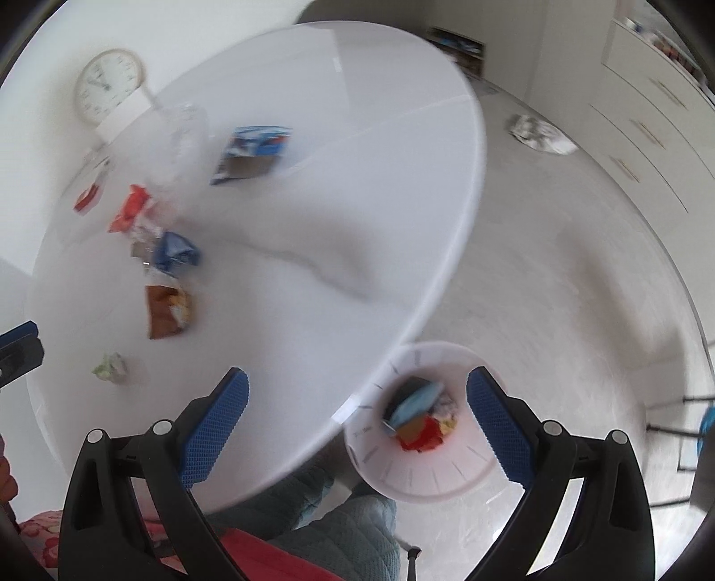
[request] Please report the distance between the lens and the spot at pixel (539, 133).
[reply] Estimated at 42 inches.
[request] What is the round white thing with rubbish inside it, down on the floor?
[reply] It is a small waste bin with crumpled wrappers in it.
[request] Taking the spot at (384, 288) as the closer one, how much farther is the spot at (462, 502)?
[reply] 19 inches, approximately.
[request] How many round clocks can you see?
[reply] One
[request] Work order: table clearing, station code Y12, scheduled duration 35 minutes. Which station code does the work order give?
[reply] Y12
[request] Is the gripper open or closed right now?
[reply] It is open.
